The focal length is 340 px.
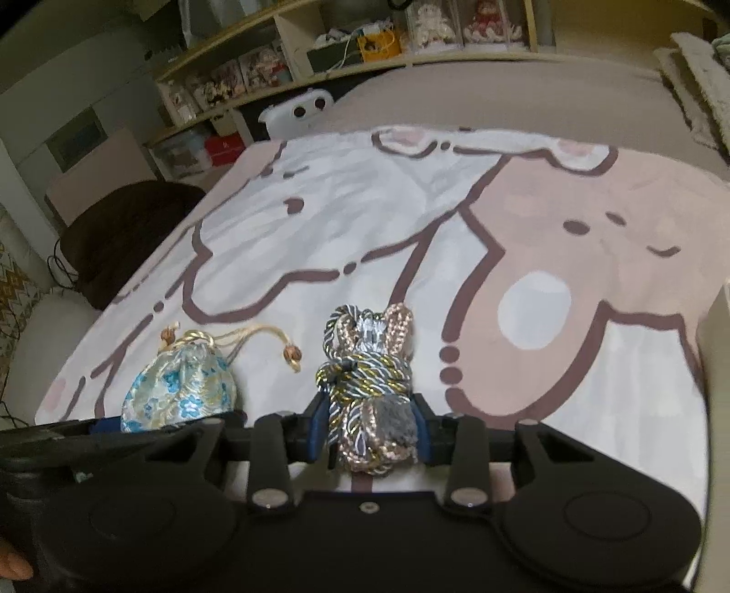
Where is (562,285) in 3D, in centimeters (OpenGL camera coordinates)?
(12.4, 2.0, -19.8)

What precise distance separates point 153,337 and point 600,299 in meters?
0.345

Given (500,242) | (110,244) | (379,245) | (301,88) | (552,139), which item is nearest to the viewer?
(500,242)

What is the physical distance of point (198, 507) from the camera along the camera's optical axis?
0.048 m

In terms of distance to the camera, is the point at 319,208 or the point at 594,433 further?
the point at 319,208

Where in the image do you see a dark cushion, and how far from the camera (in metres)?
[123,228], 0.746 metres

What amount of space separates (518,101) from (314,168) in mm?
356

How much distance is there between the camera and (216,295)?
0.267 meters

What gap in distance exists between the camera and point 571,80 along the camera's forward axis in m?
0.469

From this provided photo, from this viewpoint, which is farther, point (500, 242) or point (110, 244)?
point (110, 244)

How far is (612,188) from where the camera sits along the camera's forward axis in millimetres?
244

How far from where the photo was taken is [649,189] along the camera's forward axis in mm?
230

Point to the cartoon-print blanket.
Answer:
[320, 219]

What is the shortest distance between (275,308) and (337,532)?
0.211 metres

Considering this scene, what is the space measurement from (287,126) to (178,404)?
857 millimetres

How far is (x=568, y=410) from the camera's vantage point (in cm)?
15.0

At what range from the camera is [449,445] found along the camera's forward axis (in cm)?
9.0

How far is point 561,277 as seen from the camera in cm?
20.1

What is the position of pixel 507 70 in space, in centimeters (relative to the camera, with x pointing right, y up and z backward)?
(28.8, 52.7, -54.4)
